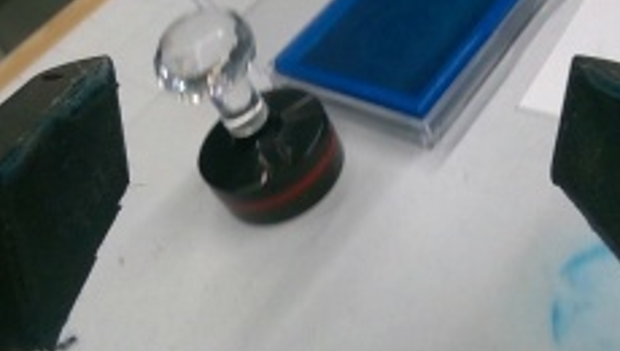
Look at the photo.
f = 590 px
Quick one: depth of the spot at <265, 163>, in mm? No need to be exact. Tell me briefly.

About 208 mm.

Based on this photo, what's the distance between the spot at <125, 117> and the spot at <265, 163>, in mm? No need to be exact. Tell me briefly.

It's about 135 mm.

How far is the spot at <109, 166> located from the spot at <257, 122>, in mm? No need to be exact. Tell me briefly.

It's about 113 mm.

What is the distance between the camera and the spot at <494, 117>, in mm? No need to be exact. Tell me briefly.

That's 212 mm.

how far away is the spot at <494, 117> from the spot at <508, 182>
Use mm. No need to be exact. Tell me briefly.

Looks like 30 mm.

